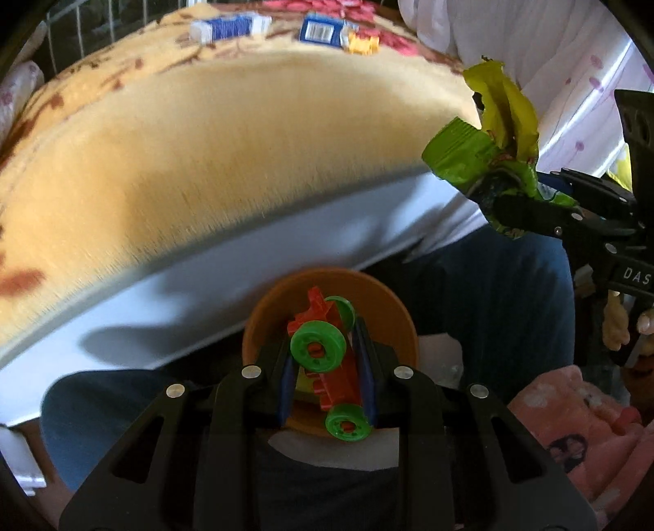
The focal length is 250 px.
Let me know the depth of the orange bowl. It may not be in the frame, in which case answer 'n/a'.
The scene depth at the orange bowl is 14.7 in.
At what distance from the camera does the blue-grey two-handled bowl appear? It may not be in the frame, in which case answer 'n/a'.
n/a
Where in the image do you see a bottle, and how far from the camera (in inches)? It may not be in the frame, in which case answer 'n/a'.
n/a
